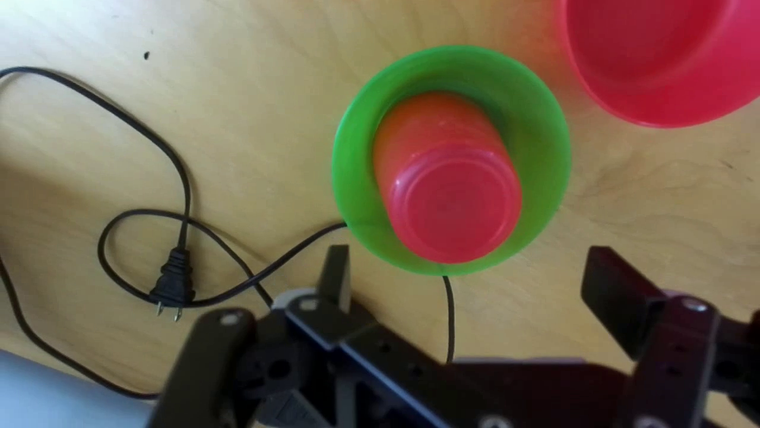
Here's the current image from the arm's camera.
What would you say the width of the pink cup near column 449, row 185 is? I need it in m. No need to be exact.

Best guess: 0.06 metres.

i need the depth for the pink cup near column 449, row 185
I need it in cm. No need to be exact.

It's 18 centimetres away.

